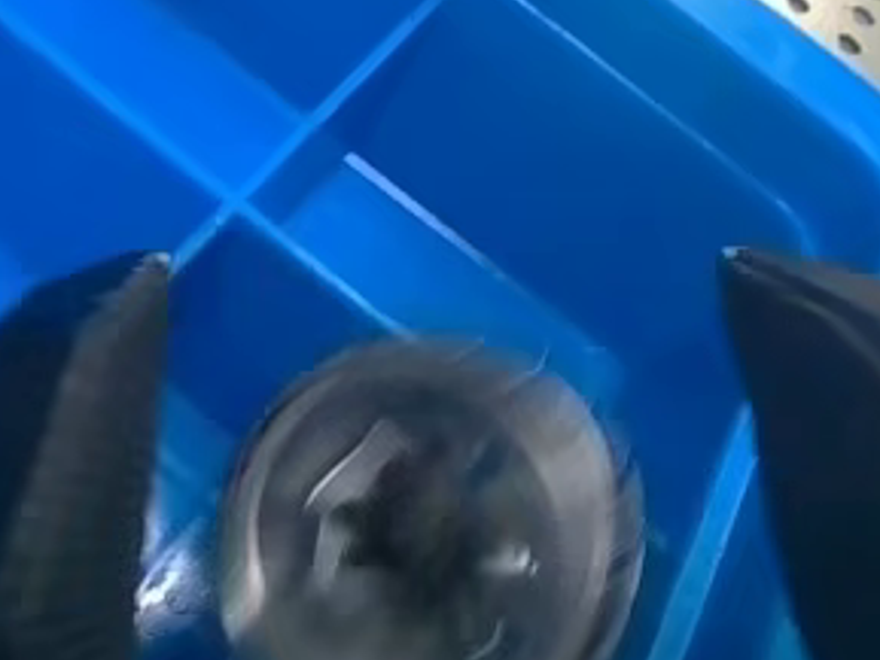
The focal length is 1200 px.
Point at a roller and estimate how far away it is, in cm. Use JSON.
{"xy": [412, 542], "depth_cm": 10.5}
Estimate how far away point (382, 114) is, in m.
0.173
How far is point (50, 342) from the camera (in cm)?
8.7
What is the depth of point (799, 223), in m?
0.151
